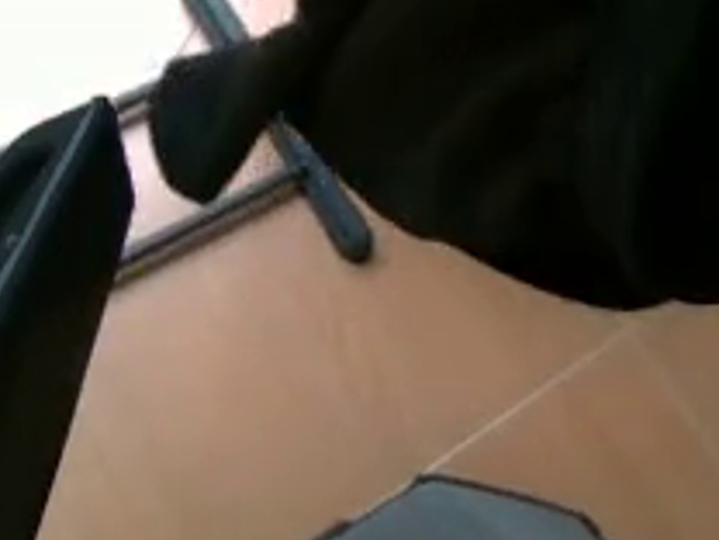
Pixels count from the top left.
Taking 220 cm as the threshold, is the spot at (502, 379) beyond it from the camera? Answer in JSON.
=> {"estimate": false}
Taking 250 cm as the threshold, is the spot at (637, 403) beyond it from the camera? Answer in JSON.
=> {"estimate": false}
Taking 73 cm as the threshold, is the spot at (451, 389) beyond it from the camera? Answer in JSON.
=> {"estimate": true}
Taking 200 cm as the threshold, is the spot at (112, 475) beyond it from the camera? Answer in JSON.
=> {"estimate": false}
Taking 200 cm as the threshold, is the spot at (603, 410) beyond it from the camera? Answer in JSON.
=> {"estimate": false}
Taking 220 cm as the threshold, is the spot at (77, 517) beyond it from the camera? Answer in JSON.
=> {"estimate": false}
